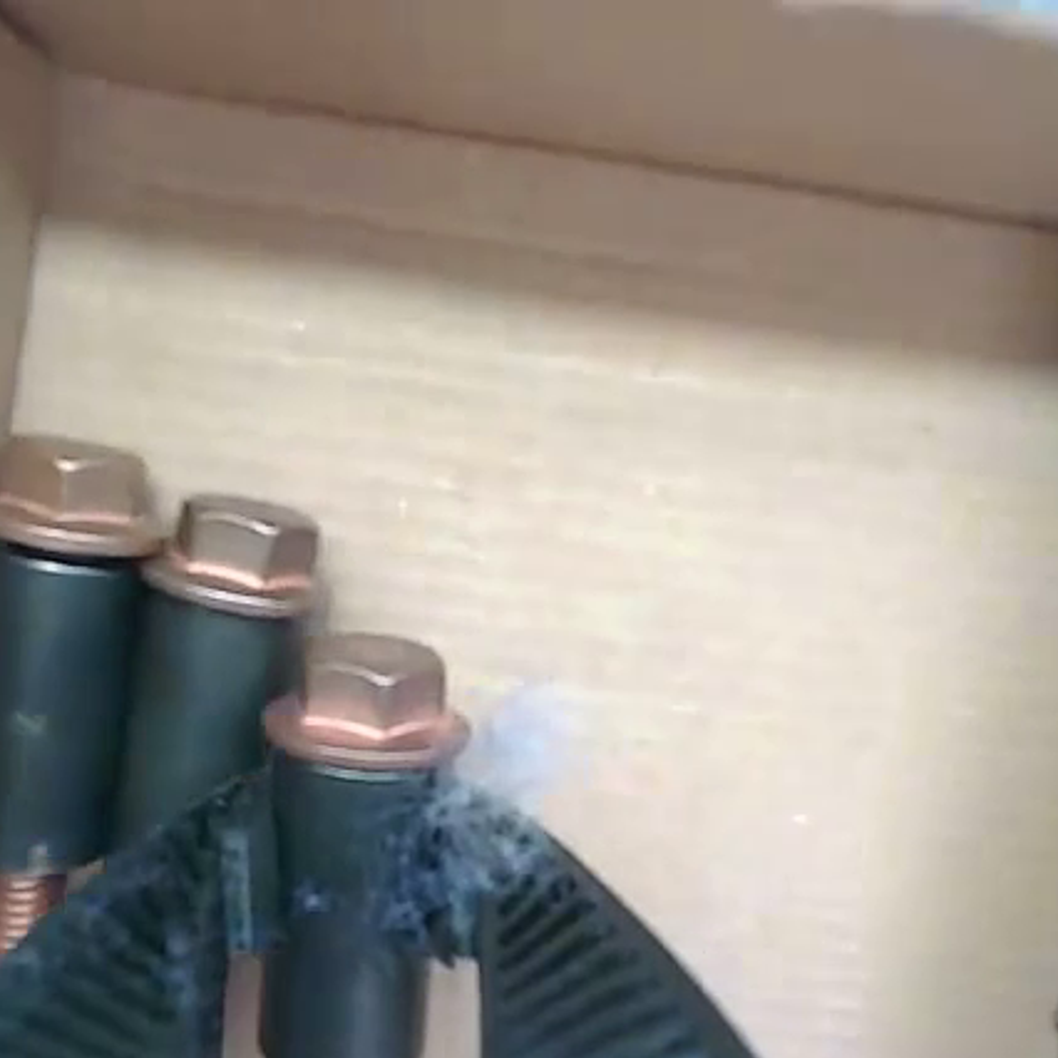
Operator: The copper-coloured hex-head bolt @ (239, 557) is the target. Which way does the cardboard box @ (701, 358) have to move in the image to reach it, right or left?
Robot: left
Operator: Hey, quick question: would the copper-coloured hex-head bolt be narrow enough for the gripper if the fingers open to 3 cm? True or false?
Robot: true
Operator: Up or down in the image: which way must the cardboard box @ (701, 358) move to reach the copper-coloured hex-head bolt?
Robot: down
